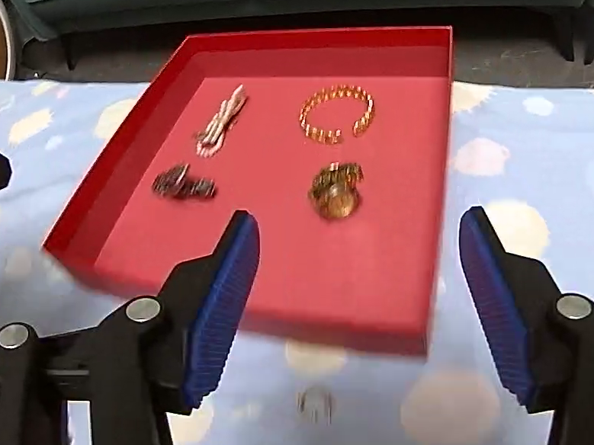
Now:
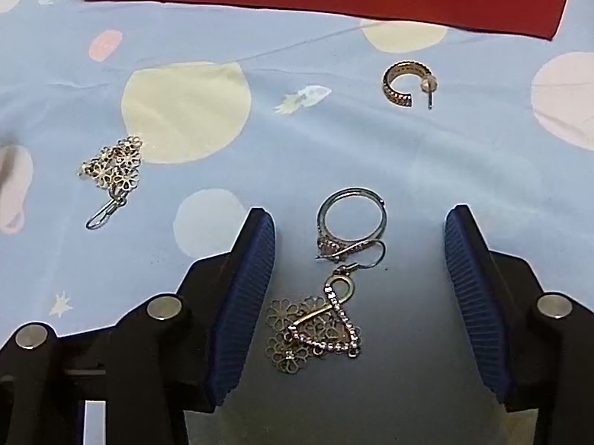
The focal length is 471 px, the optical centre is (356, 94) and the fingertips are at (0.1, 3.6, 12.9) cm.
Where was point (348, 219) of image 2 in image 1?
out of view
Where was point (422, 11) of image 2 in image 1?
[330, 337]
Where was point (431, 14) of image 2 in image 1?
[336, 341]
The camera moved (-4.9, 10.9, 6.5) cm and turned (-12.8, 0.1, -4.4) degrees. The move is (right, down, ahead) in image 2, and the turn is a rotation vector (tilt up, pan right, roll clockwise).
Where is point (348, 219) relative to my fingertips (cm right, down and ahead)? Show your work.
Match in image 1: out of view, so can't triangulate
Estimated depth ≈ 13.4 cm
Right of the camera = (x - centre x) · depth / focal length = (348 - 356) · 13.4 / 471 = -0.2 cm
Down from the camera = (y - centre y) · depth / focal length = (219 - 94) · 13.4 / 471 = 3.6 cm
From the fingertips = (right, down, depth) - fingertips = (-0.2, 3.6, 13.4) - (0.1, 3.6, 12.9) = (-0.3, 0.0, 0.5) cm
Is that point where the fingertips would close? yes
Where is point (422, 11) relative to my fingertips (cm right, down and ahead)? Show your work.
Match in image 1: (330, 337)
Lens distortion: too large to triangulate
Estimated depth ≈ 17.5 cm
Right of the camera = (x - centre x) · depth / focal length = (422 - 356) · 17.5 / 471 = 2.5 cm
Down from the camera = (y - centre y) · depth / focal length = (11 - 94) · 17.5 / 471 = -3.1 cm
From the fingertips = (right, down, depth) - fingertips = (2.5, -3.1, 17.5) - (0.1, 3.6, 12.9) = (2.4, -6.7, 4.6) cm
Is that point where the fingertips would close? no
